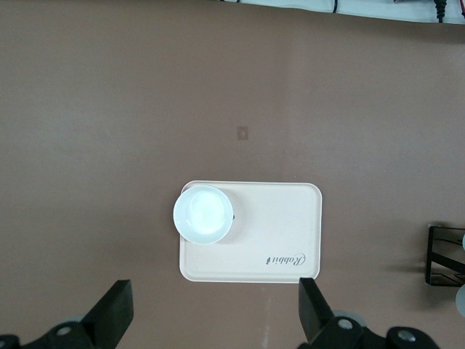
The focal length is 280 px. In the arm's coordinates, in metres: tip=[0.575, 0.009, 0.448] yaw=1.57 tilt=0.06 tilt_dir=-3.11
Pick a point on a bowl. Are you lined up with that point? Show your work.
Bowl: pixel (203, 214)
Going straight down, the gripper lands at: (230, 201)
Offset right in the picture ≈ -0.058 m
Offset up in the picture ≈ -0.028 m
Picture right, in the arm's axes = (cos(yaw), sin(yaw)) = (cos(1.57), sin(1.57)) = (0.001, 1.000)
Picture up, in the arm's axes = (-sin(yaw), cos(yaw)) = (-1.000, 0.001)
Move = offset right × picture right + offset up × picture up = -0.058 × (0.001, 1.000) + (-0.028) × (-1.000, 0.001) = (0.028, -0.058) m
Goal = tip + move = (0.575, 0.009) + (0.028, -0.058) = (0.603, -0.049) m
Distance to move = √(0.028² + (-0.058)²) = 0.064 m
Lined up (within 0.02 m)? 0.064 ≥ 0.02, so no
